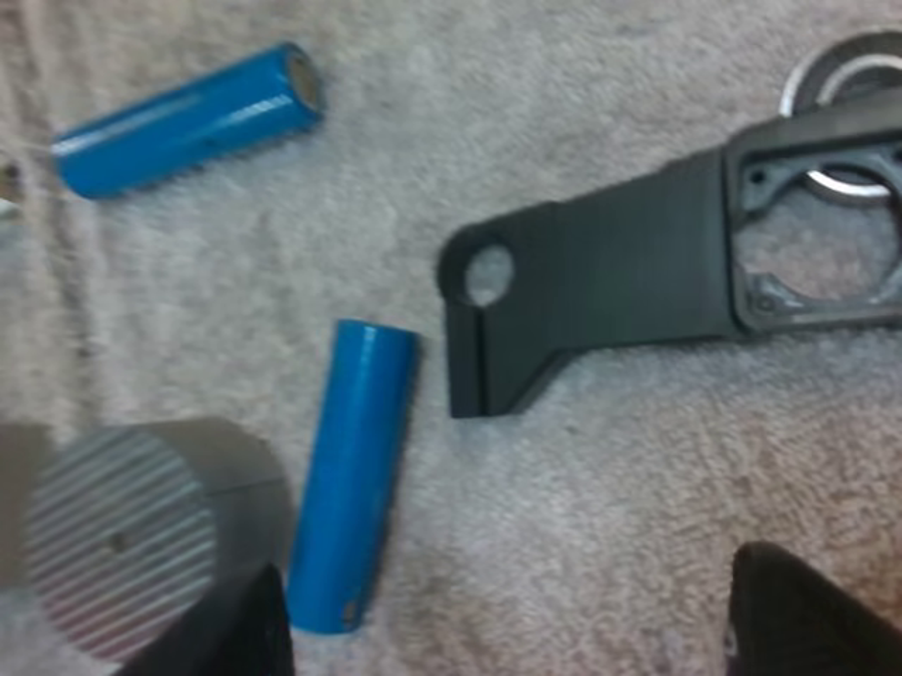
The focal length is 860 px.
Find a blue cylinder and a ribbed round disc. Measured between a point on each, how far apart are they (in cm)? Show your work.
Blue cylinder: at (261, 97), depth ~ 19.0 cm
Ribbed round disc: at (120, 541), depth ~ 17.9 cm
Offset across the image ~ 9.9 cm
Depth offset = 19.0 - 17.9 = 1.1 cm
Straight-line distance = sqrt(offset across the image**2 + depth offset**2) = sqrt(9.9**2 + 1.1**2) = 10.0 cm
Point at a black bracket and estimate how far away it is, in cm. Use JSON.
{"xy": [625, 264], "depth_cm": 16.1}
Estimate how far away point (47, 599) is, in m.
0.18
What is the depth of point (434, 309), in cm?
18.9
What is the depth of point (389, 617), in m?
0.19
